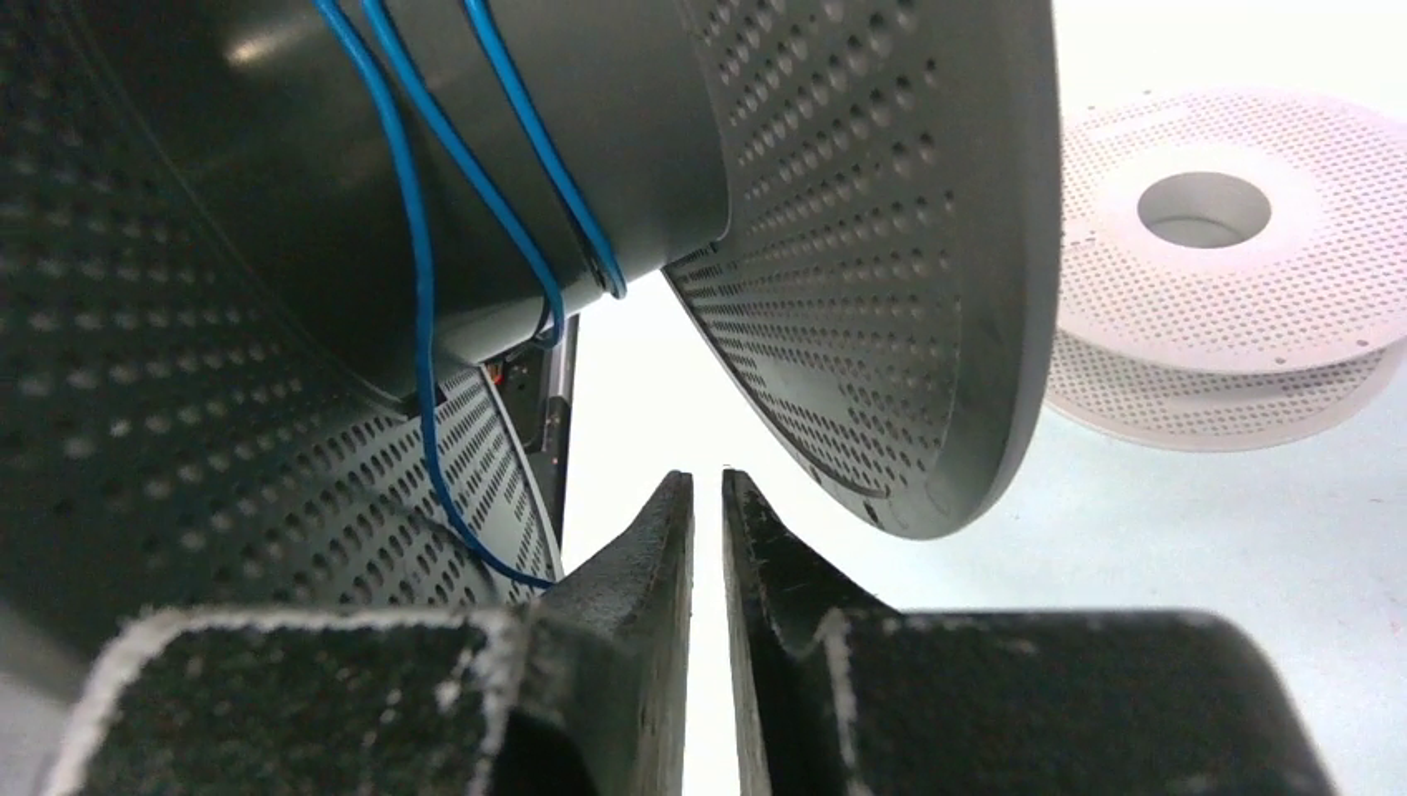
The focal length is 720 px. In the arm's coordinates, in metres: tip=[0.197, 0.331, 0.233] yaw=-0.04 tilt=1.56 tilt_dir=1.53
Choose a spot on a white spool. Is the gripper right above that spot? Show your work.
White spool: at (1233, 274)
Going straight down, the gripper lands at: (835, 737)
Error right in the image ~ 0.206 m
Error up in the image ~ 0.163 m
Image right, in the arm's axes = (cos(yaw), sin(yaw)) = (cos(-0.04), sin(-0.04)) = (0.999, -0.040)
Image up, in the arm's axes = (-sin(yaw), cos(yaw)) = (0.040, 0.999)
Move = error right * image right + error up * image up = 0.206 * (0.999, -0.040) + 0.163 * (0.040, 0.999) = (0.212, 0.155) m
Target = tip + move = (0.197, 0.331) + (0.212, 0.155) = (0.409, 0.486) m
Distance to move = sqrt(0.212**2 + 0.155**2) = 0.263 m
Lined up (within 0.02 m)? 0.263 >= 0.02, so no
